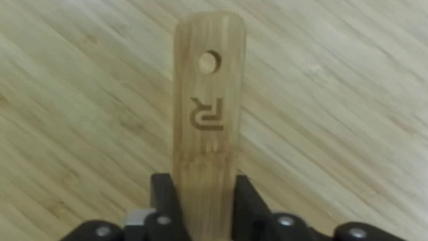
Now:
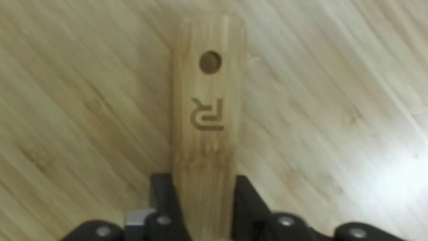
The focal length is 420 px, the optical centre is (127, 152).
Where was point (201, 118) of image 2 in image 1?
moved
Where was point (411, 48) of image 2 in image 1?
[402, 210]
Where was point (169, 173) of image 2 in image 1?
on the gripper
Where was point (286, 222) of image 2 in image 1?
on the gripper
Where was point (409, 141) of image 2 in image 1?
out of view
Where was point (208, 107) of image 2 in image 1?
moved
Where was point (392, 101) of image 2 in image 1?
out of view
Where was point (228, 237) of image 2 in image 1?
on the gripper
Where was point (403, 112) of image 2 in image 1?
out of view
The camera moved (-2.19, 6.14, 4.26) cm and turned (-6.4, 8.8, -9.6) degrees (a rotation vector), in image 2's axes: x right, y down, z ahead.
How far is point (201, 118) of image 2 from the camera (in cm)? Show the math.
Match in image 1: it moved, so can't triangulate
Estimated depth ≈ 14.6 cm
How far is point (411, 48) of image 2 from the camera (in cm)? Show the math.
Match in image 1: (402, 210)
Lens distortion: small
Without the rotation = (402, 210) rotated by (6.4, -8.8, 9.6) degrees = (307, 196)
Disparity in y = 196 - 48 = 148 px
Pixels from centre = 196 - 152 = 44 px
Depth = (focal length · move down - pixels from centre · move ahead) / disparity = (420 · 6.14 - 44 · 4.26) / 148 = (2578.8 - 187.44) / 148 = 2391.36 / 148 = 16.2 cm
